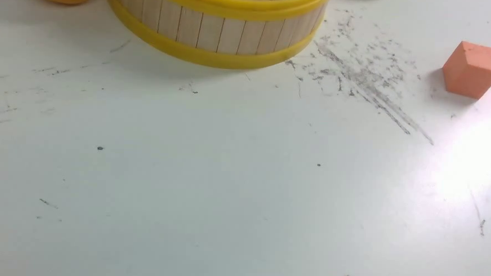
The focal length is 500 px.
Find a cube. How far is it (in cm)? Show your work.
Location: (471, 69)
Opposite edges: (465, 95), (479, 45)
Apparent span = √((479 − 465)² + (95 − 45)²) = 52 px
True span ≈ 4.8 cm
Depth = focal length × true span ÷ apparent span = 500 × 4.8 ÷ 52 = 46.2 cm
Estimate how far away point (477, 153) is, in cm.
45.0
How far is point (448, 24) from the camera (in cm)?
55.4
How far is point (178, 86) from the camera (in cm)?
43.7
